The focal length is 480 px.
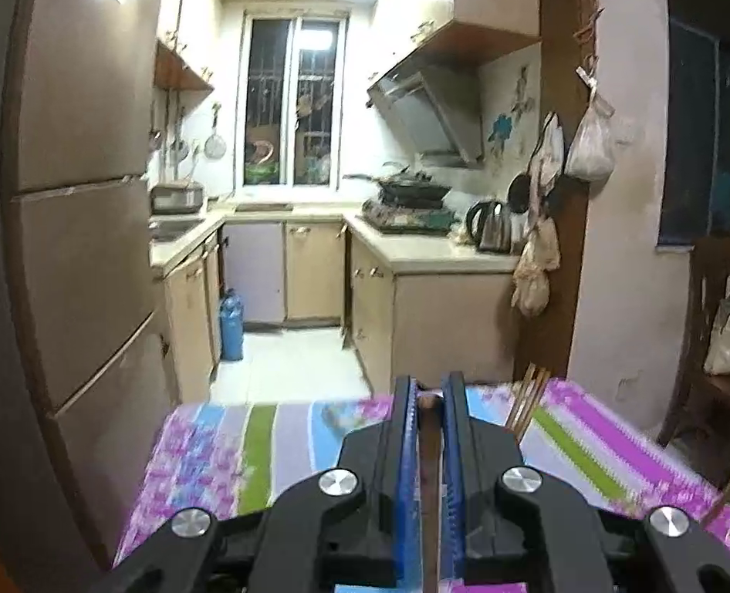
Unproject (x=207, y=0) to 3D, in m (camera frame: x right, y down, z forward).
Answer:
(-1.004, -1.732, 2.325)

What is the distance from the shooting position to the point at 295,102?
3.318 meters

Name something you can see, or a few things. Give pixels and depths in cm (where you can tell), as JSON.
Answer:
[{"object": "thin wooden chopstick", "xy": [429, 546]}, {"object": "worktop", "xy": [622, 476], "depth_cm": 56.7}]

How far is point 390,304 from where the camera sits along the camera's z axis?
5.711 ft

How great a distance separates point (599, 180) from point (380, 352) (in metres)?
1.131

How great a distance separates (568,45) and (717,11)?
957 mm

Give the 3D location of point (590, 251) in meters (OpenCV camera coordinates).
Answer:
(0.746, -0.147, 1.446)

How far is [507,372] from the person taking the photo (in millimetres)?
1877

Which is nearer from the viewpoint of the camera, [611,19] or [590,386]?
[611,19]

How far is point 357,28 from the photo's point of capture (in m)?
3.116

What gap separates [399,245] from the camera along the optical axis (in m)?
1.927

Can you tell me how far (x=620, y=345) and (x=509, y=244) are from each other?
59.4 centimetres

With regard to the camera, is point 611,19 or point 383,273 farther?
point 383,273

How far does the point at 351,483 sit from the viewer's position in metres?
0.081

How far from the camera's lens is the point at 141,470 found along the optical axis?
962 mm

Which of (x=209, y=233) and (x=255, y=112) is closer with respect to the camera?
(x=209, y=233)

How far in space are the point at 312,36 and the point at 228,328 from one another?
7.201 feet

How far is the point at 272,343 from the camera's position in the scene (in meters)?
2.982
